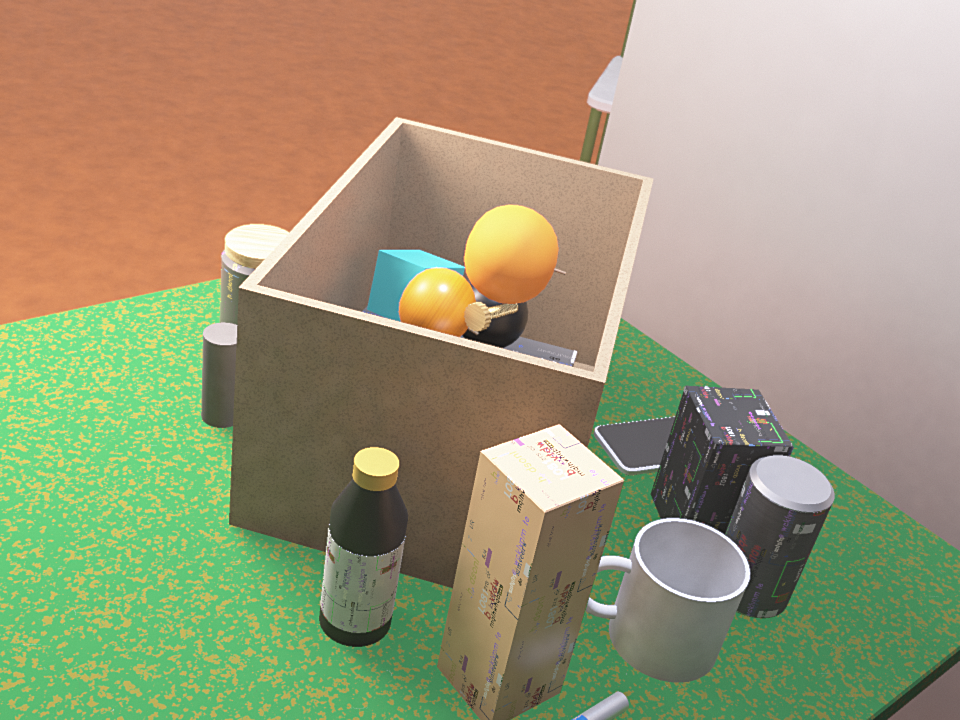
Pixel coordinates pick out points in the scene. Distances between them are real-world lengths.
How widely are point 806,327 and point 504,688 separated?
75.1cm

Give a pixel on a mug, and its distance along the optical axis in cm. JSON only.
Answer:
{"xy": [667, 616], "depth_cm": 76.0}

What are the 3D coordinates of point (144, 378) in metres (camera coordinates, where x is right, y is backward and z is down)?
(-0.315, -0.999, 0.017)

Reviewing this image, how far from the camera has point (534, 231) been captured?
874 millimetres

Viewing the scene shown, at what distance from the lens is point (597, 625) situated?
82.8 centimetres

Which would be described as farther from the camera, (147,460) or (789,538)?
(147,460)

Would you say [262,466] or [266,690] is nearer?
[266,690]

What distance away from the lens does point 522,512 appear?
640 millimetres

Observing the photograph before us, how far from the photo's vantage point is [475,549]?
0.691 metres

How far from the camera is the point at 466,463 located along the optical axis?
0.771 metres

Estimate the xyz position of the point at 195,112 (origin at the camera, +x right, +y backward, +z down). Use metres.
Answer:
(-0.873, -3.271, -0.760)

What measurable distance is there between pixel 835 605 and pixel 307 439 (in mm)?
460

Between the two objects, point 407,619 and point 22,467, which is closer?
point 407,619

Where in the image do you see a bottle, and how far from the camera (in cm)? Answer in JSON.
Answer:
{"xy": [364, 552], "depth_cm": 72.1}

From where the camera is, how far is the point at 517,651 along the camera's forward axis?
27.24 inches

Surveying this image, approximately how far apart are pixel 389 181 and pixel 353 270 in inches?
4.31

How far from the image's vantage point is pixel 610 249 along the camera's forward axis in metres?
1.066

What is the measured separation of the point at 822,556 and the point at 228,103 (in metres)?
2.847

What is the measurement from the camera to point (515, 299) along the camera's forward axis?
89.4 cm
